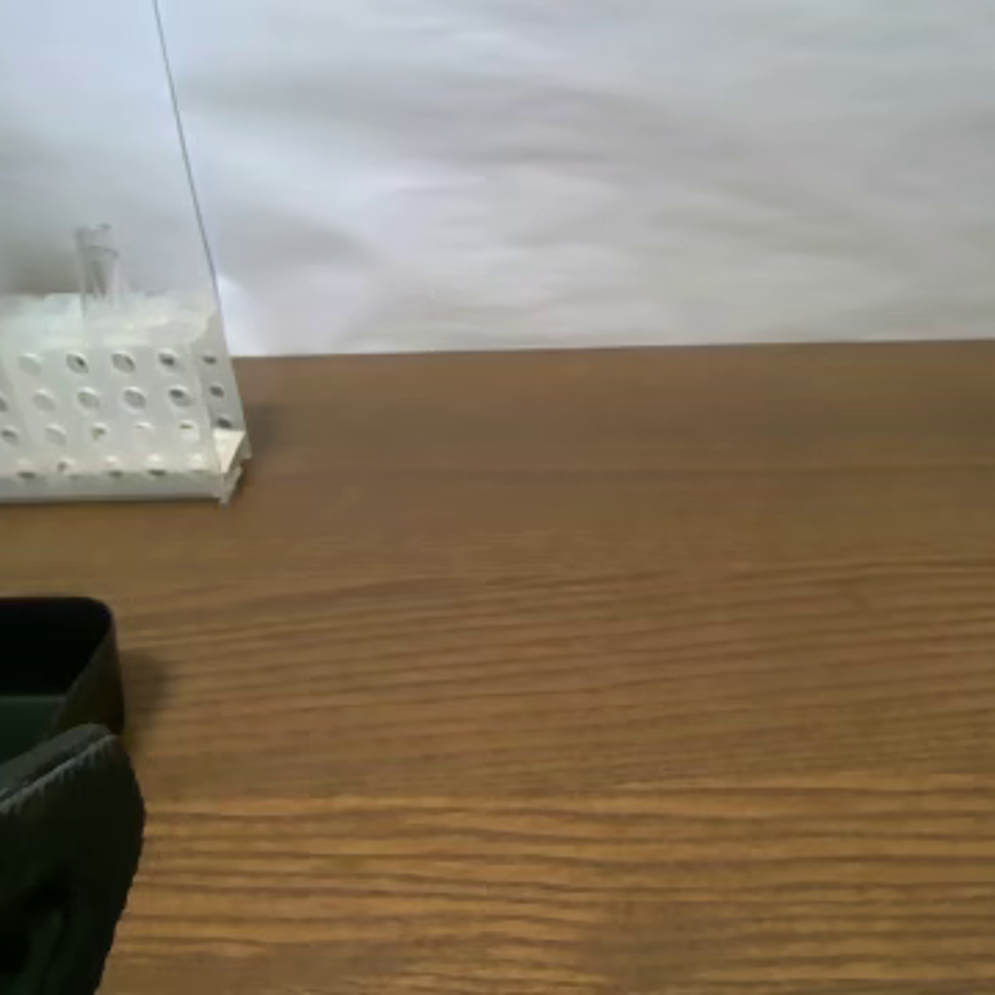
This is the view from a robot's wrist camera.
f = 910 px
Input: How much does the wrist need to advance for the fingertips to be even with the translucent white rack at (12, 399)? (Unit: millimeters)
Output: 336 mm
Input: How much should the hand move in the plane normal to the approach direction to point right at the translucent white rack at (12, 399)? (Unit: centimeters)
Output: Left by 28.1 cm / down by 9.0 cm
